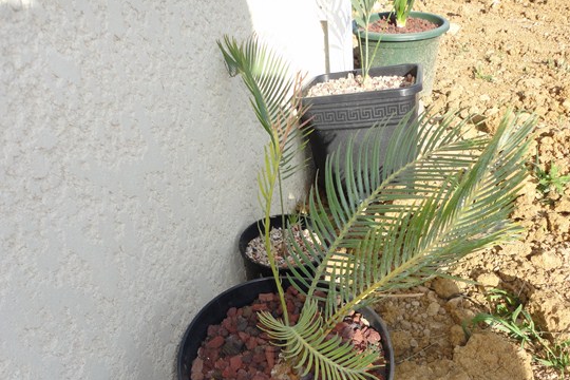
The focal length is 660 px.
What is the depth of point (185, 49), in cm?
107.0
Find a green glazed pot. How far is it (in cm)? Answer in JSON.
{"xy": [407, 45], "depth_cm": 198.3}
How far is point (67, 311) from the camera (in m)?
0.894
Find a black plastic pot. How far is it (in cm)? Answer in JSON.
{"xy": [358, 116], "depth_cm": 155.3}
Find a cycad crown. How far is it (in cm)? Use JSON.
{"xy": [383, 217], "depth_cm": 102.5}
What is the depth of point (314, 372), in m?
1.068
